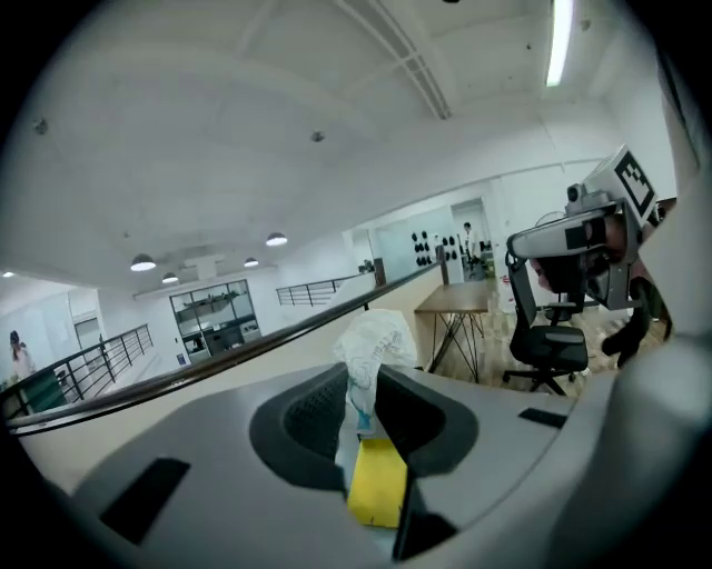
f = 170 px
Q: Which lies at a shorter distance from the camera: the point at column 412, row 183 or the point at column 496, row 325?
A: point at column 496, row 325
Q: how far is it the point at column 496, row 325 to the point at column 476, row 295
Measure in m. Number only.
A: 1.25
Q: So how far away from us is the point at column 332, row 265 in this picture in m? Number only.
A: 4.91
Q: How much more remote from the camera is the point at column 243, row 253 than the point at column 476, row 295 in m? Number only.
A: 4.75
Q: Which is at less depth: the point at column 273, row 345 or the point at column 335, row 282?
A: point at column 273, row 345
Q: Let me check the distance from the point at column 335, row 282 to the point at column 243, row 253. Measure in m. Number only.
A: 4.41
